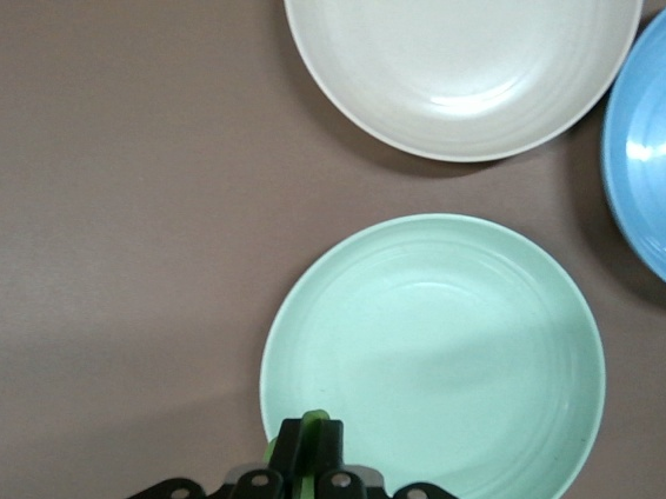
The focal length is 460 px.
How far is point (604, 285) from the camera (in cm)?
28.6
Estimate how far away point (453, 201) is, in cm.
27.8
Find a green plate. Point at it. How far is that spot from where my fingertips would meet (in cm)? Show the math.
Where the fingertips would meet: at (311, 460), depth ≈ 16.4 cm
Green plate: at (437, 332), depth ≈ 27.9 cm
Ahead = object depth - fingertip depth = 27.9 - 16.4 = 11.5 cm
Right of the fingertips ≈ 7.0 cm
Down from the fingertips ≈ -3.5 cm
Straight-line distance = √(ahead² + right² + down²) = √(11.5² + 7.0² + (-3.5)²) = 13.9 cm
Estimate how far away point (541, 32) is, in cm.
27.2
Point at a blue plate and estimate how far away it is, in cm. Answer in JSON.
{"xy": [659, 114], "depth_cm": 28.0}
